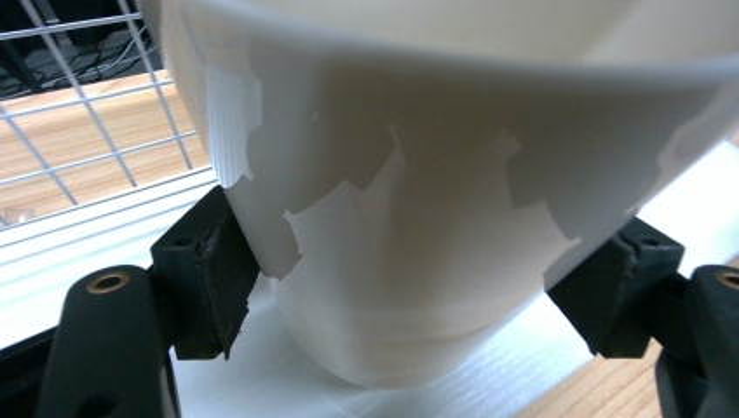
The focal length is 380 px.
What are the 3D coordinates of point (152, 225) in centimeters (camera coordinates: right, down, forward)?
(-9.4, 0.8, 16.4)

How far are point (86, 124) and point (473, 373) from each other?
0.249 metres

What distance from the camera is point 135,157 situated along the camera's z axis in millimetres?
203

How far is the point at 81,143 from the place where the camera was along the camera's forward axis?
0.695 ft

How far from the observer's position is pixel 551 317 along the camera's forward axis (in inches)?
5.37

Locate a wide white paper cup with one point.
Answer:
[419,173]

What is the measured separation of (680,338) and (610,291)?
0.042ft

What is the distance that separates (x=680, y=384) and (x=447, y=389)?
0.224 ft

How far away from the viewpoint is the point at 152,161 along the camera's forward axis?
20.2cm

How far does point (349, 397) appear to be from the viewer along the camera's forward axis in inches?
4.74

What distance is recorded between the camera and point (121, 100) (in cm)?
24.1

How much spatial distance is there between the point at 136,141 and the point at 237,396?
0.164 metres

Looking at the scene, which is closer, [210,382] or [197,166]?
[210,382]

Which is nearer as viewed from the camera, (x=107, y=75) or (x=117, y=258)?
(x=117, y=258)

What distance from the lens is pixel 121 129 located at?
221 mm

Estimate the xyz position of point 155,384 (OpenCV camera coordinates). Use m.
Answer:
(-0.027, 0.023, 0.048)

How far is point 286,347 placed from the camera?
0.132 metres

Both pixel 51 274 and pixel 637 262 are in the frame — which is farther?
pixel 51 274
